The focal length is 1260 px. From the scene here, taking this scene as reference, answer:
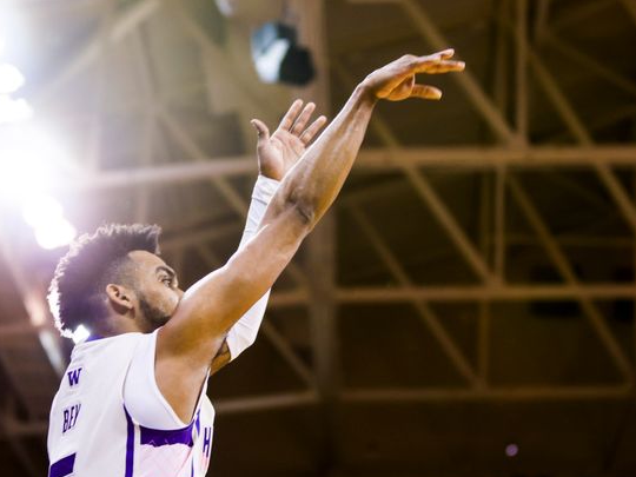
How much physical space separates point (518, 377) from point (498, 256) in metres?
4.25

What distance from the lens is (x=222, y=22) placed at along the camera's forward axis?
36.2 feet

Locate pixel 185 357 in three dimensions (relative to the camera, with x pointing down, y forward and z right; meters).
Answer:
(0.26, 2.77, -0.29)

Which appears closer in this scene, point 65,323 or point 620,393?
point 65,323

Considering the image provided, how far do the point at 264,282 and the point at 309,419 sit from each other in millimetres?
12985

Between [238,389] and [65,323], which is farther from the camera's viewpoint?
[238,389]

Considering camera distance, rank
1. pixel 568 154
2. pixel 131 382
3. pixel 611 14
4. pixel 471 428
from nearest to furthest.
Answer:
pixel 131 382
pixel 568 154
pixel 611 14
pixel 471 428

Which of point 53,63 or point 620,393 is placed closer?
point 53,63

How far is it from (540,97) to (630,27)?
1.24m

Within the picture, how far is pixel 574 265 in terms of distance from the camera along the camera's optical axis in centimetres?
1610

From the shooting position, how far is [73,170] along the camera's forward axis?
10.4 metres

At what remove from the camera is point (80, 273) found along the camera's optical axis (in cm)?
313

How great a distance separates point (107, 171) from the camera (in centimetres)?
1175

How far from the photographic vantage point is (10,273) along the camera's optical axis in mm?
11538

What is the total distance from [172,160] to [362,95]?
32.5 feet

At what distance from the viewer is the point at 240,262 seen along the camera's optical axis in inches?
112

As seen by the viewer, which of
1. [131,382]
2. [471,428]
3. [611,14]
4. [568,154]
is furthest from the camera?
[471,428]

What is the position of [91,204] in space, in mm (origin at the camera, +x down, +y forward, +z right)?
(-324, 11865, -2153)

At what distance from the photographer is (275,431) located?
52.2ft

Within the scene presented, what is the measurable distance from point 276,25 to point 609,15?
516 cm

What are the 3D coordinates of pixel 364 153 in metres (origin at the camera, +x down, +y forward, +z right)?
(-0.73, 10.76, 0.40)

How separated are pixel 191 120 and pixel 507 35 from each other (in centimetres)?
320

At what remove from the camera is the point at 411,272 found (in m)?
16.3
